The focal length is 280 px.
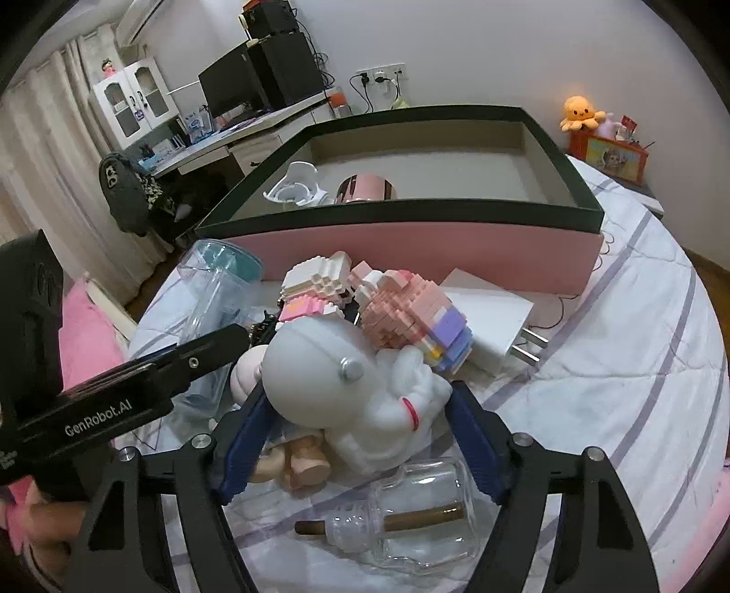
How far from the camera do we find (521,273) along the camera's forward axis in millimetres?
138

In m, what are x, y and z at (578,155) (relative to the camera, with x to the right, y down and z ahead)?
(0.858, -0.620, 0.721)

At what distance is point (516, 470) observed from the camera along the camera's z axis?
0.199ft

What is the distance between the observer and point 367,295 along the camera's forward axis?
11.6 cm

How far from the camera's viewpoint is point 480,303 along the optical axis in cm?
12.9

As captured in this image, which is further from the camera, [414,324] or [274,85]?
[274,85]

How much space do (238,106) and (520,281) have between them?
1755 millimetres

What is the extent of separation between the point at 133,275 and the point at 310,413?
2.622m

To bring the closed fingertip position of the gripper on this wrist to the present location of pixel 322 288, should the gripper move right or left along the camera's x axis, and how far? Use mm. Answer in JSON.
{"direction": "left", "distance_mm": 21}

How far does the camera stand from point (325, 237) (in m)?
0.163

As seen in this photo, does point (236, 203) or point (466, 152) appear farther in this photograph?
point (466, 152)

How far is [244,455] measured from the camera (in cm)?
7.5

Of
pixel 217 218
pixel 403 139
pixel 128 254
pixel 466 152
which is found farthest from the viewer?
pixel 128 254

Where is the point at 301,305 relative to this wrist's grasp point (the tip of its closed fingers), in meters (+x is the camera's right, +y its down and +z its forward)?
(-0.031, -0.040, 0.012)

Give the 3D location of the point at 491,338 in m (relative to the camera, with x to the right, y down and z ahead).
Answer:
(0.059, 0.012, 0.116)

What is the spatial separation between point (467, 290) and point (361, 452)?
0.093m

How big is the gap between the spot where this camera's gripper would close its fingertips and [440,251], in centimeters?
8.4

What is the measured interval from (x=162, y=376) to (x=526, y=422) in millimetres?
154

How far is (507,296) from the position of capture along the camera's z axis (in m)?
0.127

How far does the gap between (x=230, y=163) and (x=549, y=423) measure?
2316mm

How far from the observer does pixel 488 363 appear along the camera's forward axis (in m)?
0.120

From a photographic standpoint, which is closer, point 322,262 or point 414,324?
point 414,324

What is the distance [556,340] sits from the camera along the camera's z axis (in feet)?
0.401

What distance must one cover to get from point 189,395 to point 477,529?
0.488 feet

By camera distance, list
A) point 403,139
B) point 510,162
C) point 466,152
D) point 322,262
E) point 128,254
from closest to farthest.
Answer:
point 322,262
point 510,162
point 466,152
point 403,139
point 128,254

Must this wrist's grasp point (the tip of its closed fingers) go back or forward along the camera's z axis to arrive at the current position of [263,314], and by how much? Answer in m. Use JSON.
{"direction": "forward", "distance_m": 0.061}

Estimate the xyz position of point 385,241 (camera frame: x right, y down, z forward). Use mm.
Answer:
(14, -40, 152)
